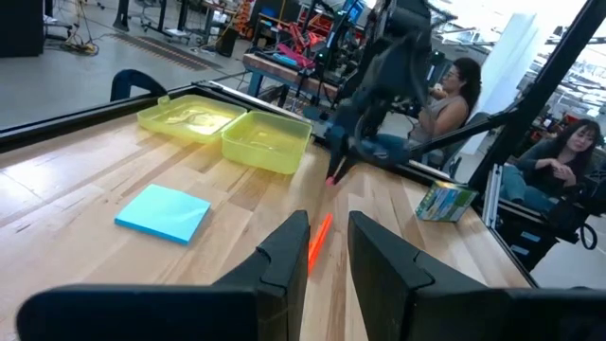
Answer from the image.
Query: Depth reading at the red-orange marker at (316, 242) (cm)? Just the number.
Result: 38.6
Query: The red-orange marker at (316, 242) relative to the end effector axis, up/down, as seen from the wrist camera (cm)? Just the number. Count up as positive.
Result: -15.9
